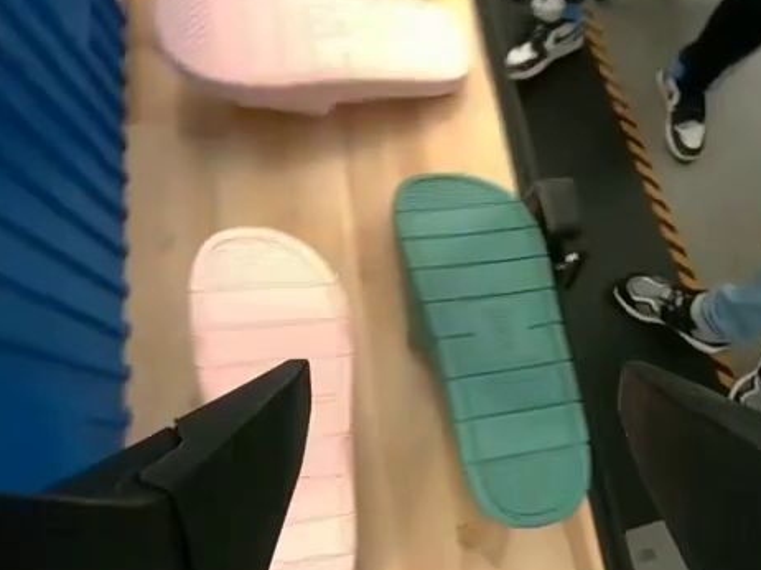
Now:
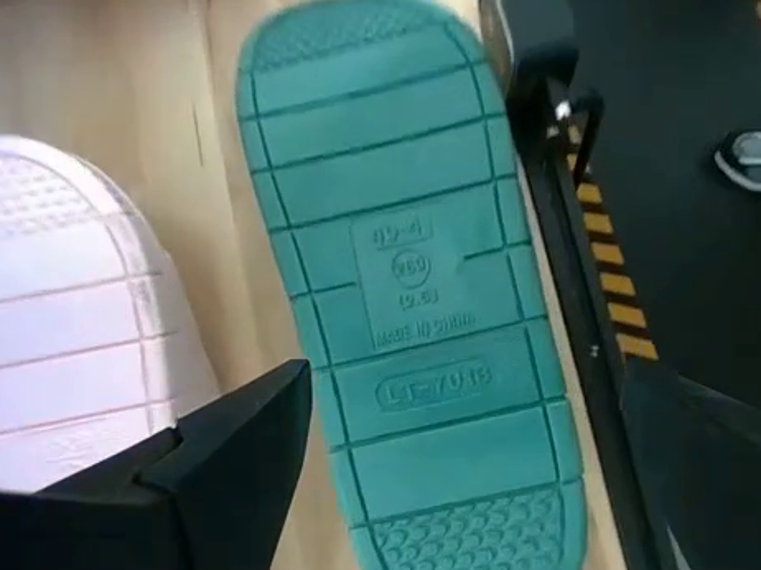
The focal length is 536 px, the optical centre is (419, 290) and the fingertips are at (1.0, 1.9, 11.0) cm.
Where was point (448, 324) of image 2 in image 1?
[521, 360]
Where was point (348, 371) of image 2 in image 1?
[470, 380]
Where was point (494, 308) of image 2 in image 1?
[544, 354]
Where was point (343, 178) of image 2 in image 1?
[463, 278]
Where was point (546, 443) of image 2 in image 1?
[569, 424]
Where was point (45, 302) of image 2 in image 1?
[284, 329]
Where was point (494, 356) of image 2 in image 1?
[544, 378]
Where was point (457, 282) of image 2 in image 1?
[525, 339]
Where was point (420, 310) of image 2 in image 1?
[507, 352]
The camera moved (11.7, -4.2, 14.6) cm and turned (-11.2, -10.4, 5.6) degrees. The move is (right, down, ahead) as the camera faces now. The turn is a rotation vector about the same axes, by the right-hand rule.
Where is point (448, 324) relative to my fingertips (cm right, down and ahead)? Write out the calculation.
Match in image 1: (521, 360)
Lens distortion: small
Corrected for the turn = (521, 360) rotated by (11.2, 10.4, -5.6) degrees = (628, 240)
Parallax in x = 628 − 448 = 180 px
Pixels from centre = 628 − 419 = 209 px
Depth = (focal length × move right − pixels from centre × move ahead) / parallax = (536 × 11.7 − 209 × 14.6) / 180 = (6271.2 − 3051.4) / 180 = 3219.8 / 180 = 17.9 cm
Right of the camera = (x − centre x) × depth / focal length = (448 − 419) × 17.9 / 536 = 1.0 cm
Down from the camera = (y − centre y) × depth / focal length = (324 − 290) × 17.9 / 536 = 1.1 cm
Offset = (right, down, depth) − fingertips = (1.0, 1.1, 17.9) − (1.0, 1.9, 11.0) = (0.0, -0.8, 6.9) cm
Would the fingertips close on that exact spot? no
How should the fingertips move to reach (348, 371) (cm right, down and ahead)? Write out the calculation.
Match in image 1: (470, 380)
Lens distortion: small
Corrected for the turn = (470, 380) rotated by (11.2, 10.4, -5.6) degrees = (574, 265)
Parallax in x = 574 − 348 = 226 px
Pixels from centre = 574 − 419 = 155 px
Depth = (focal length × move right − pixels from centre × move ahead) / parallax = (536 × 11.7 − 155 × 14.6) / 226 = (6271.2 − 2263) / 226 = 4008.2 / 226 = 17.7 cm
Right of the camera = (x − centre x) × depth / focal length = (348 − 419) × 17.7 / 536 = -2.3 cm
Down from the camera = (y − centre y) × depth / focal length = (371 − 290) × 17.7 / 536 = 2.7 cm
Offset = (right, down, depth) − fingertips = (-2.3, 2.7, 17.7) − (1.0, 1.9, 11.0) = (-3.3, 0.8, 6.7) cm
Would the fingertips close on that exact spot? no
